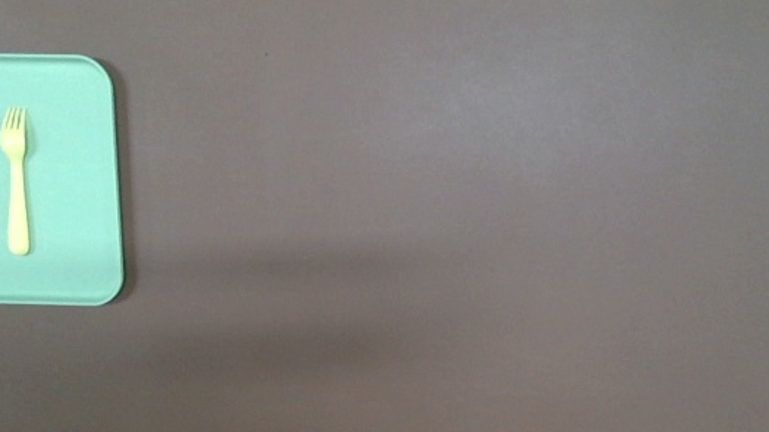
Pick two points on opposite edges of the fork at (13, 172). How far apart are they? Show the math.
Actual size ≈ 15.8 cm
Edges: (12, 107), (16, 254)
Size in the image = √((16 − 12)² + (254 − 107)²) = 147 px
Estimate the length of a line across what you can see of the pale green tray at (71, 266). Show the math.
Actual size ≈ 26.7 cm
Edges: (26, 55), (26, 303)
Size in the image = 303 − 55 = 248 px
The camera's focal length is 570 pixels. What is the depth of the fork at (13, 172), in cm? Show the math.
Depth = focal length × actual size ÷ size in the image = 570 × 15.8 ÷ 147 = 61.3 cm
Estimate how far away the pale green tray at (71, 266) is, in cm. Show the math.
Depth = focal length × actual size ÷ size in the image = 570 × 26.7 ÷ 248 = 61.4 cm
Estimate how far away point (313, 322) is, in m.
0.632
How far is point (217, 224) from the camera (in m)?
0.617
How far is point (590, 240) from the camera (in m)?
0.609
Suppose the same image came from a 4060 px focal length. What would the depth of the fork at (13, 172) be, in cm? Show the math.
Depth = focal length × actual size ÷ size in the image = 4060 × 15.8 ÷ 147 = 436.4 cm
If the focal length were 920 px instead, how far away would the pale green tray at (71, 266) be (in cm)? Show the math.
Depth = focal length × actual size ÷ size in the image = 920 × 26.7 ÷ 248 = 99.0 cm
